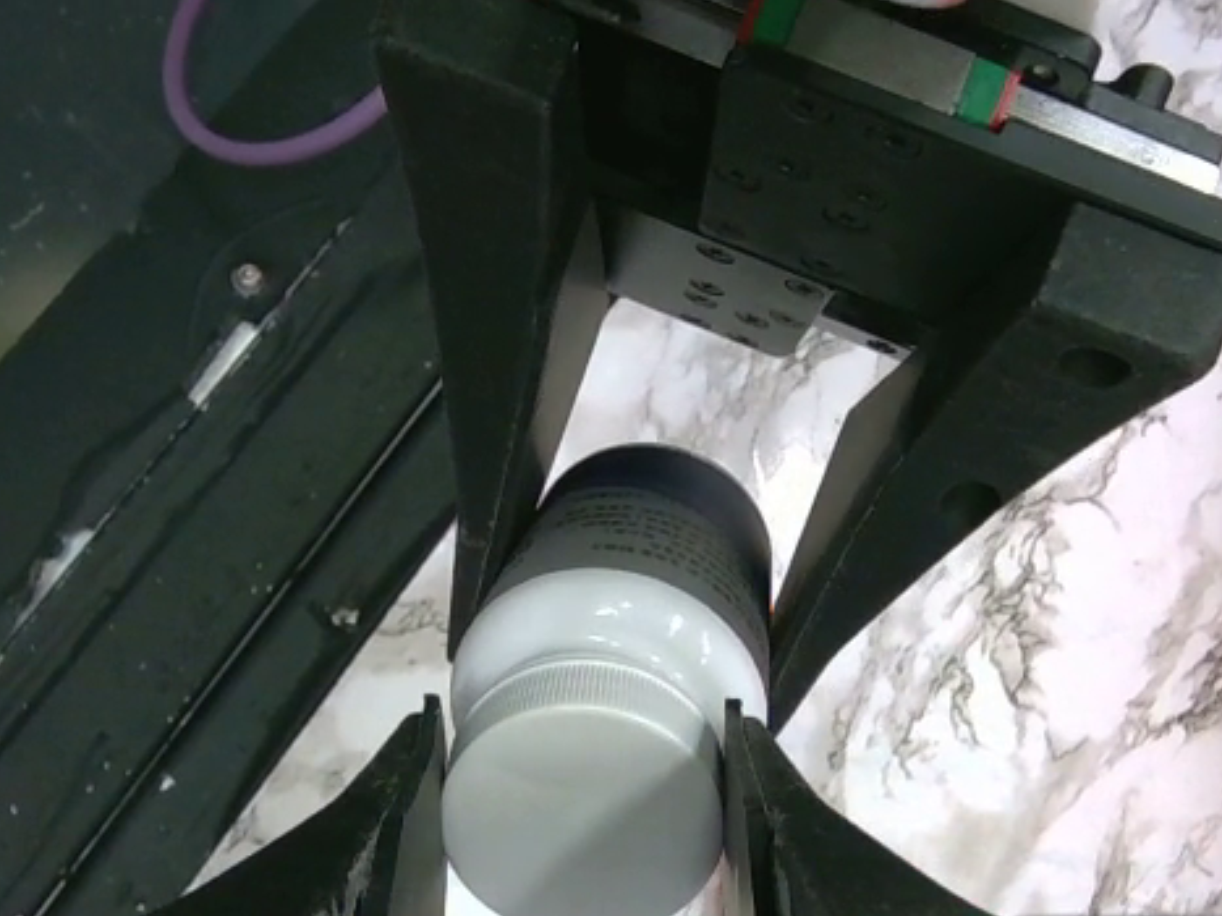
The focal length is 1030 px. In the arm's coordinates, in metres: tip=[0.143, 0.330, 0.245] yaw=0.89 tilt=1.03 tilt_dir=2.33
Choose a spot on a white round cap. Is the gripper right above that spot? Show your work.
White round cap: at (584, 775)
Where the gripper would land: (593, 745)
Offset right in the image ≈ -0.004 m
Offset up in the image ≈ -0.005 m
Image right, in the arm's axes = (cos(yaw), sin(yaw)) = (cos(0.89), sin(0.89)) = (0.629, 0.777)
Image up, in the arm's axes = (-sin(yaw), cos(yaw)) = (-0.777, 0.629)
Move = offset right * image right + offset up * image up = -0.004 * (0.629, 0.777) + (-0.005) * (-0.777, 0.629) = (0.001, -0.006) m
New position = tip + move = (0.143, 0.330) + (0.001, -0.006) = (0.144, 0.324) m
Distance to move = sqrt(0.001^2 + (-0.006)^2) = 0.006 m
Lined up (within 0.02 m)? 0.006 < 0.02, so yes
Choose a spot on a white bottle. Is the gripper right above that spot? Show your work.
White bottle: at (613, 642)
Where the gripper would land: (593, 745)
Offset right in the image ≈ 0.001 m
Offset up in the image ≈ 0.014 m
Image right, in the arm's axes = (cos(yaw), sin(yaw)) = (cos(0.89), sin(0.89)) = (0.629, 0.777)
Image up, in the arm's axes = (-sin(yaw), cos(yaw)) = (-0.777, 0.629)
Move = offset right * image right + offset up * image up = 0.001 * (0.629, 0.777) + 0.014 * (-0.777, 0.629) = (-0.010, 0.010) m
New position = tip + move = (0.143, 0.330) + (-0.010, 0.010) = (0.133, 0.340) m
Distance to move = sqrt((-0.010)^2 + 0.010^2) = 0.014 m
Lined up (within 0.02 m)? 0.014 < 0.02, so yes
